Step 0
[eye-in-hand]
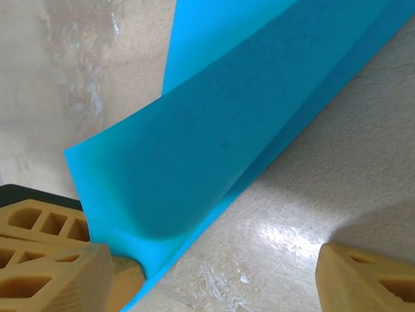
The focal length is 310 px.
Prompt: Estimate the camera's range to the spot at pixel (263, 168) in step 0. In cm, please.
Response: Its depth is about 9.9 cm.

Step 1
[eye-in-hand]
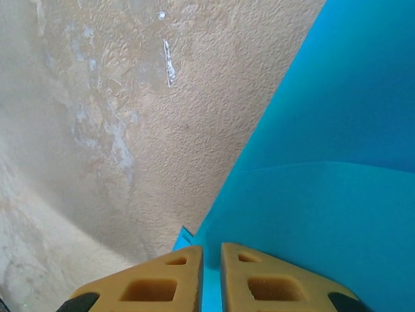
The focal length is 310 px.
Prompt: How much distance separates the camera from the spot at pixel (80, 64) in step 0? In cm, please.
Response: The camera is 16.6 cm from the spot at pixel (80, 64) in step 0.

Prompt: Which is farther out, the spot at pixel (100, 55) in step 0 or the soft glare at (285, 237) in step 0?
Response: It's the spot at pixel (100, 55) in step 0.

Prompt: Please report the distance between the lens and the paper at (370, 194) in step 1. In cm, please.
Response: It's 5.8 cm away.

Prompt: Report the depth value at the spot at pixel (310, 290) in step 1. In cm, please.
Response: Maybe 6.5 cm.

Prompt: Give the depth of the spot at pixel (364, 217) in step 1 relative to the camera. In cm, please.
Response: The depth is 5.9 cm.

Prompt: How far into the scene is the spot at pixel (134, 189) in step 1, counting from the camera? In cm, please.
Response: 11.5 cm or so.

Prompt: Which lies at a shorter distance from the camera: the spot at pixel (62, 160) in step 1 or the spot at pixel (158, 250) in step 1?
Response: The spot at pixel (158, 250) in step 1 is the nearer one.

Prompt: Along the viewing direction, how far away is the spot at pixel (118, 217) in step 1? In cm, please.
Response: Estimated at 13.1 cm.

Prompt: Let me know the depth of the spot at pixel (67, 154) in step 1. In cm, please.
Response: Close to 14.2 cm.

